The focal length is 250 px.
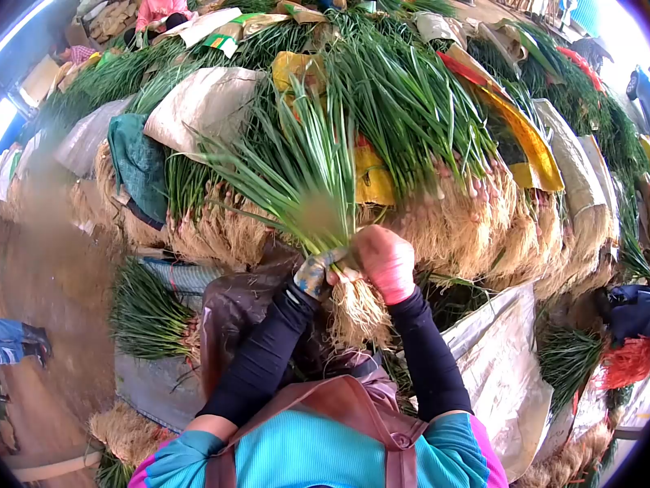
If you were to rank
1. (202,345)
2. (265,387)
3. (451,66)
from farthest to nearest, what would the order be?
(451,66) > (202,345) > (265,387)

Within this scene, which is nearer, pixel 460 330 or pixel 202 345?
pixel 202 345

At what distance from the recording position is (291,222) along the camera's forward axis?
0.417 meters

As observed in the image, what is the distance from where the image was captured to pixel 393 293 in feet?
1.177

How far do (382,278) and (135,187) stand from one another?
2.326 feet

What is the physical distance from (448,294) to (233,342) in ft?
2.055

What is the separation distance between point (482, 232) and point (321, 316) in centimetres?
34.6

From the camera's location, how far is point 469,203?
0.415m

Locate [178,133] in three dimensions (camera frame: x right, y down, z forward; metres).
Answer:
(-0.401, -0.303, 0.551)

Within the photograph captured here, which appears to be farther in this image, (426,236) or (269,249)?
(269,249)

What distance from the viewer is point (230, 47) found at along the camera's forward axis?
2.701ft

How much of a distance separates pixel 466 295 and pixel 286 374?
2.160 ft

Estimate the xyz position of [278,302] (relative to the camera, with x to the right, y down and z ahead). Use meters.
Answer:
(-0.071, 0.091, 0.377)

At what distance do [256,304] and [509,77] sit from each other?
132.0 cm

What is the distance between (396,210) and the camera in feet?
1.672

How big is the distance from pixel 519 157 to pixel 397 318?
1.509 feet

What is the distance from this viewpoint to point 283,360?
0.354m

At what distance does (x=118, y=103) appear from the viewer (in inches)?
30.98

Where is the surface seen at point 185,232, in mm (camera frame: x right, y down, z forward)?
(-363, -27, 580)

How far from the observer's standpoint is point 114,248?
84.7cm

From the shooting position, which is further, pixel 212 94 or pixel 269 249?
pixel 212 94

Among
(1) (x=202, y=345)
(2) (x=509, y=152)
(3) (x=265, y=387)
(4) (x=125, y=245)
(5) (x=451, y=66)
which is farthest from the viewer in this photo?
(4) (x=125, y=245)

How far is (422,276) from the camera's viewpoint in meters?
0.579
